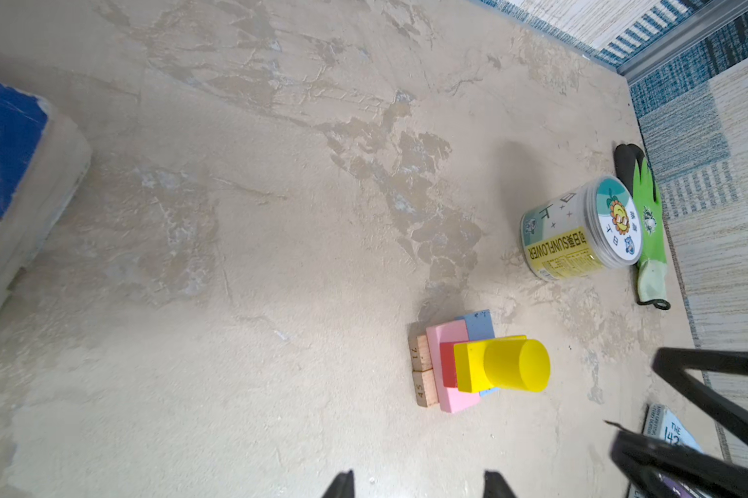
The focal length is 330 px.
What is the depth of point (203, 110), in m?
0.214
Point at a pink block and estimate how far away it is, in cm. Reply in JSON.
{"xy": [446, 333], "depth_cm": 24.8}
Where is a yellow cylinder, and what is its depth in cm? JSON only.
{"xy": [518, 367], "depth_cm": 19.9}
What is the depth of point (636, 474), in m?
0.138
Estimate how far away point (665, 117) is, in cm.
61.2
